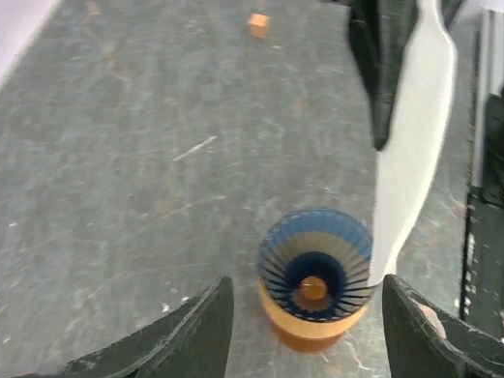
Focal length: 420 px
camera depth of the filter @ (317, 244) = 37.8 centimeters
